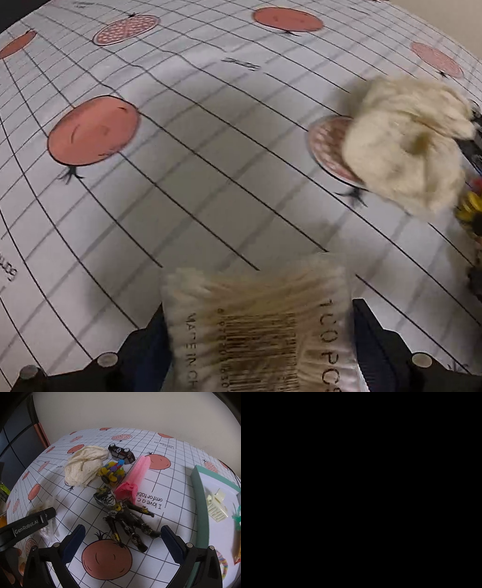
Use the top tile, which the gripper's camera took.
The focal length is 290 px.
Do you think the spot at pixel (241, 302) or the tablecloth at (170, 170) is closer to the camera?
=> the spot at pixel (241, 302)
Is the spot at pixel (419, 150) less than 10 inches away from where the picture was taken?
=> yes
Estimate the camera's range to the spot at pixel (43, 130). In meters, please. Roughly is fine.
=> 0.18 meters
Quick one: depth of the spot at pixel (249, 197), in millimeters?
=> 151 millimeters
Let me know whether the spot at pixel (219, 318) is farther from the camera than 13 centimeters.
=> no
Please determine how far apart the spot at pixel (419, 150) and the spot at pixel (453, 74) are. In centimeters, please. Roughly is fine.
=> 20 centimeters
